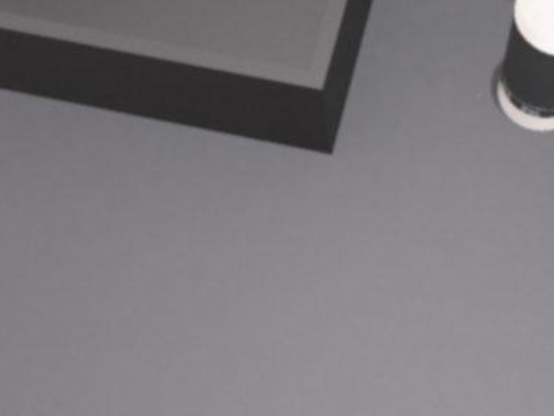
### Give me the depth of the spot at column 537, row 72.
43.4 centimeters

### farther from camera: the spot at column 511, row 45 or the spot at column 149, row 18?
the spot at column 149, row 18

### What's the depth to the spot at column 302, row 5?
52.7 centimeters

